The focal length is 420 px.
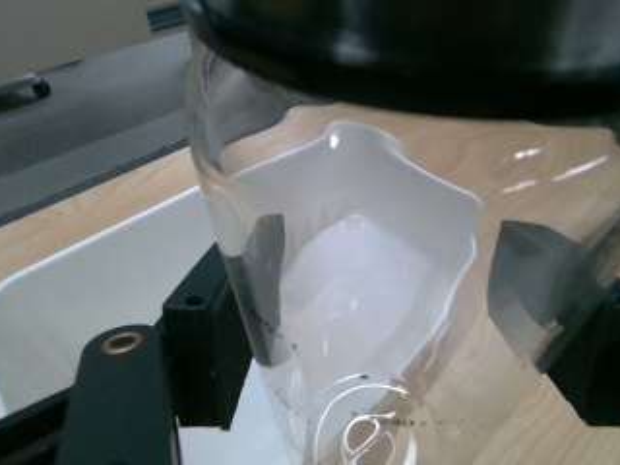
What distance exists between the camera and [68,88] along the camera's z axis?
181.1 centimetres

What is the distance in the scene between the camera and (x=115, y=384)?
0.192 ft

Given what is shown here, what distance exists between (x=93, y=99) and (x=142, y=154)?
0.482 meters

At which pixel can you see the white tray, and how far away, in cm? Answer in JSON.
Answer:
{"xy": [76, 291], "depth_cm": 22.3}

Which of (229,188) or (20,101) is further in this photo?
(20,101)

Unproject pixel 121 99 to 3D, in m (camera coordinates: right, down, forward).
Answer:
(-0.756, -0.535, 1.735)

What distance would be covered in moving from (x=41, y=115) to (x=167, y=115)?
1.571ft

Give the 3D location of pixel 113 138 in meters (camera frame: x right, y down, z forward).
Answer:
(-0.697, -0.335, 1.540)

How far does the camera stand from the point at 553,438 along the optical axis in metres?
0.221

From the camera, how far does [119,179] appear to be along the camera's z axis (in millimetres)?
401

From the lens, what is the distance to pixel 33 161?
144.9 centimetres

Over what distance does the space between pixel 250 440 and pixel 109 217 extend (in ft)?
0.755

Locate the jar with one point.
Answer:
[415, 223]

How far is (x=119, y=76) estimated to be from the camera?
1.884 m

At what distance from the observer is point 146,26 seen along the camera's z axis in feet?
4.380

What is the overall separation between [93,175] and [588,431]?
147.3 cm

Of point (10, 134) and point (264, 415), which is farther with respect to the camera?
point (10, 134)

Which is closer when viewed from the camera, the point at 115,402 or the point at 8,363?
the point at 115,402

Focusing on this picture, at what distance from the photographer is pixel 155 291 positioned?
0.256 metres
